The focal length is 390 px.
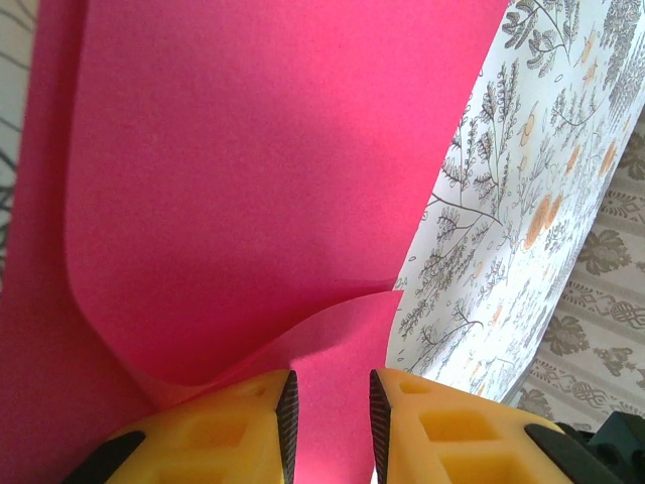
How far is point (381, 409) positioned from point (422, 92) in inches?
2.92

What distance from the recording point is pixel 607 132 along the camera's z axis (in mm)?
339

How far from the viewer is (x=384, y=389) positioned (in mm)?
77

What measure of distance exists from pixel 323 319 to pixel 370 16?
0.219ft

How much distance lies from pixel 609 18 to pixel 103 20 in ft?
0.84

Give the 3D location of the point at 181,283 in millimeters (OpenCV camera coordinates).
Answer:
(-24, 7, 65)

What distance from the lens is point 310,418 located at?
0.11 metres

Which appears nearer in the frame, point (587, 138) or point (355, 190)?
point (355, 190)

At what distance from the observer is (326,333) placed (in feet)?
0.33

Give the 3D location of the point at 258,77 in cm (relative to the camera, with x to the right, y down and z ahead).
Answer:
(-1.1, -2.6, 6.2)

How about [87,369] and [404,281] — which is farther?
[404,281]

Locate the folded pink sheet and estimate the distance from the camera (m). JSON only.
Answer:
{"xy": [253, 151], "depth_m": 0.066}

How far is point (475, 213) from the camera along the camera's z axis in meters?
0.16

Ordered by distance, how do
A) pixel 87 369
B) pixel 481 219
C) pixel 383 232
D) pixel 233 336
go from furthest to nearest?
pixel 481 219 → pixel 383 232 → pixel 233 336 → pixel 87 369

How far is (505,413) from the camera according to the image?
2.61 inches

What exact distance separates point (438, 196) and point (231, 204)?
3.16 inches

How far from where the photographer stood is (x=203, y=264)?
0.07 meters

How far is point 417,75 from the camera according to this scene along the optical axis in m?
0.09
